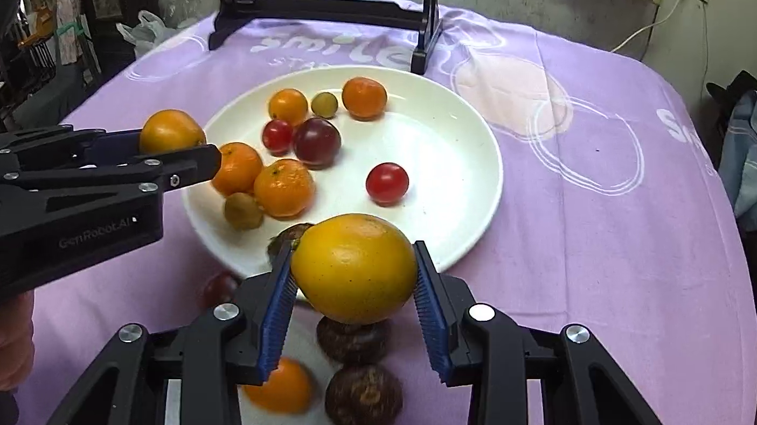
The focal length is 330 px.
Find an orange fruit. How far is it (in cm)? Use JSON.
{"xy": [353, 275], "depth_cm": 9.3}
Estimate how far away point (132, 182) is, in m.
0.100
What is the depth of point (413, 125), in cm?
31.1
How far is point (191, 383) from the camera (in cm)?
5.0
